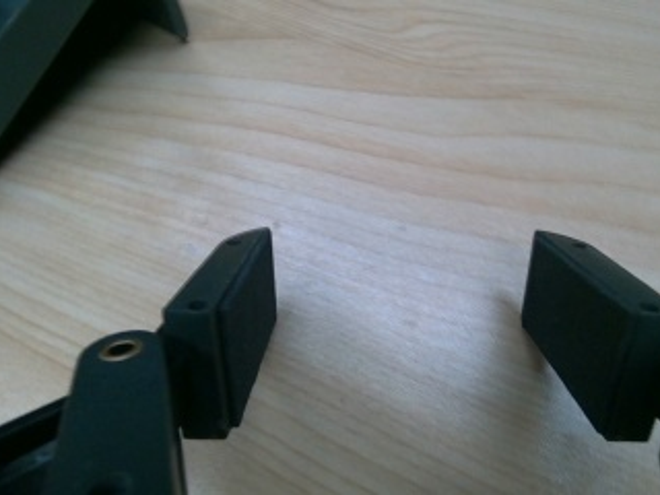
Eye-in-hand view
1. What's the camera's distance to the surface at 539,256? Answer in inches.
~3 in
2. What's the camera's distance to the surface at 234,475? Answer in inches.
~4 in
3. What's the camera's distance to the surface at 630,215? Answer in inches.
~5 in
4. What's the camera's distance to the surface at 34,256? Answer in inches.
~5 in
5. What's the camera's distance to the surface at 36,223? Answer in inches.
~5 in
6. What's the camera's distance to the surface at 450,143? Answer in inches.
~5 in
